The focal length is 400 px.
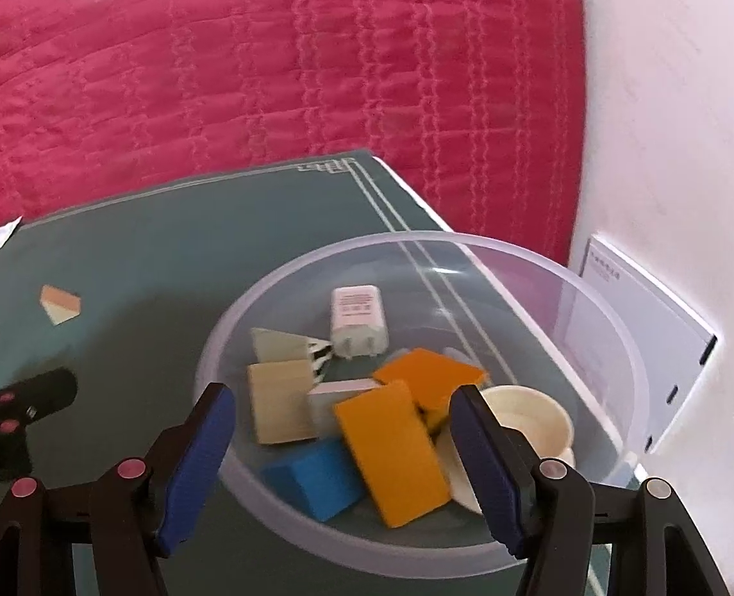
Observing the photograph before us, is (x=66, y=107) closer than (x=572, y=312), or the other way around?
(x=572, y=312)

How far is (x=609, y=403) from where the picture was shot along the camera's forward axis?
0.177 meters

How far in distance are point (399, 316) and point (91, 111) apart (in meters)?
0.620

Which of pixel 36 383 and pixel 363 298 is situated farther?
pixel 363 298

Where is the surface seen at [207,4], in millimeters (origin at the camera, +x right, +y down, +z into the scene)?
(-240, -456, 453)

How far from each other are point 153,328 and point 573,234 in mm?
909

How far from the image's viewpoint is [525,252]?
0.254 m

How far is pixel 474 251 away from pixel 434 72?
48.2 centimetres

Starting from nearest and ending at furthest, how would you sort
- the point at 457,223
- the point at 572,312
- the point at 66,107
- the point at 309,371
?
1. the point at 309,371
2. the point at 572,312
3. the point at 66,107
4. the point at 457,223

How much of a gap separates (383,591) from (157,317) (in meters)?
0.243

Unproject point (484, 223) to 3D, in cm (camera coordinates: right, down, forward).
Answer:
(23.8, -14.8, 76.6)

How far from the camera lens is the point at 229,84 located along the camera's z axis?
1.766 feet

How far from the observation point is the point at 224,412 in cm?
10.1

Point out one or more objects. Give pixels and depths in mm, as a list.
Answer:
- white cup (524,419): 160 mm
- blue block (315,477): 144 mm
- white card (640,332): 685 mm
- bowl (312,531): 111 mm

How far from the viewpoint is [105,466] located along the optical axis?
16.2cm

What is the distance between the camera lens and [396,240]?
0.907 ft

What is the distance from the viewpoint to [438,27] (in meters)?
0.554

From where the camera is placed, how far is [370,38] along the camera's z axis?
1.792 feet
